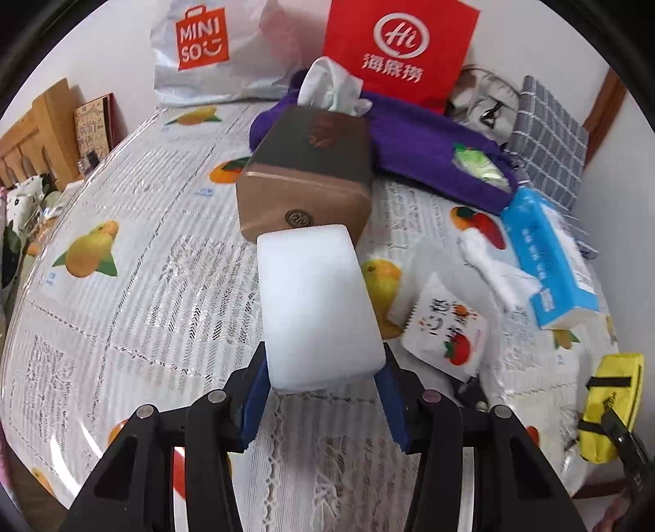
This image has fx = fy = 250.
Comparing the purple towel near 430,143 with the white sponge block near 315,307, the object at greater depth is the purple towel.
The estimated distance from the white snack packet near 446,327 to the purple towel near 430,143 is 302 millimeters.
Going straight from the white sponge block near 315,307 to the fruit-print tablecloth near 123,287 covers 147 millimeters.
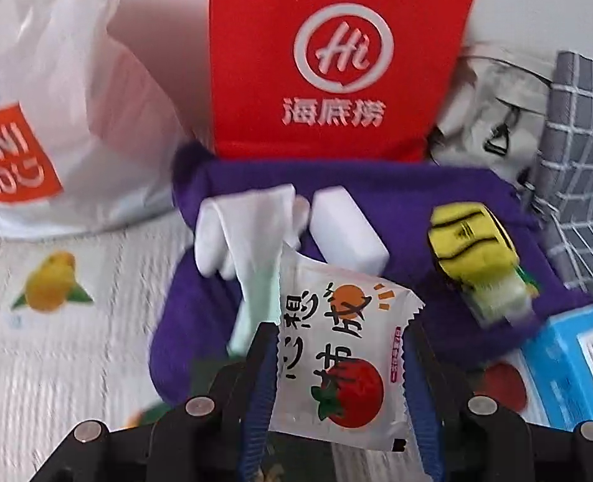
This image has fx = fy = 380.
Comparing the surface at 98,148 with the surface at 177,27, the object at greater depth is the surface at 177,27.
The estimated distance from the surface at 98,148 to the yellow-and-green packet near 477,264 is 313 millimeters.
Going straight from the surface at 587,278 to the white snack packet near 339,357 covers 359 millimeters.
